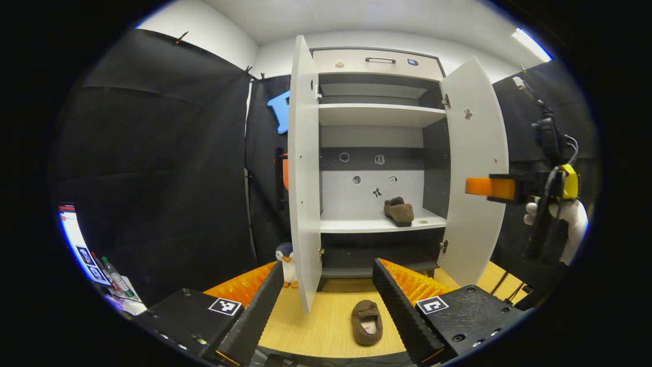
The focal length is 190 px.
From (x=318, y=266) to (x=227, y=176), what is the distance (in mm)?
805

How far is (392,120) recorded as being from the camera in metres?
0.69

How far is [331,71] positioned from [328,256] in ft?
2.61

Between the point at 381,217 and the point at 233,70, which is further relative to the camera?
the point at 233,70

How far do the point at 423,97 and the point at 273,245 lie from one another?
1373 millimetres

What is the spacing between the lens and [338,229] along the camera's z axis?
56.8cm

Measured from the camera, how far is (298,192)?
1.068 feet

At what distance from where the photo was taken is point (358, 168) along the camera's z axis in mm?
835

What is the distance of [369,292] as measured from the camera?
54.3 cm

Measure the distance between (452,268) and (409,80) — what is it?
79.1cm

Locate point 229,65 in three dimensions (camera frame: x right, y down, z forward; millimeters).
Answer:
(-623, -856, 804)

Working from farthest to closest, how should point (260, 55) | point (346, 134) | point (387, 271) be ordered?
point (260, 55), point (346, 134), point (387, 271)

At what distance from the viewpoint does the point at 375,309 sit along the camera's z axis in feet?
1.27

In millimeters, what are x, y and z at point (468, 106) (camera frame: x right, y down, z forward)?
(415, -254, 359)

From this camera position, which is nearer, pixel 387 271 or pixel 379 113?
pixel 387 271

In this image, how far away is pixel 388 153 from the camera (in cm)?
82.2

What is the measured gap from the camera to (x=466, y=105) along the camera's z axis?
370 millimetres

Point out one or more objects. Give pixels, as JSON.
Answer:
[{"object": "matching brown slipper", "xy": [367, 322]}, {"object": "pale wooden floor board", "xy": [311, 328]}]
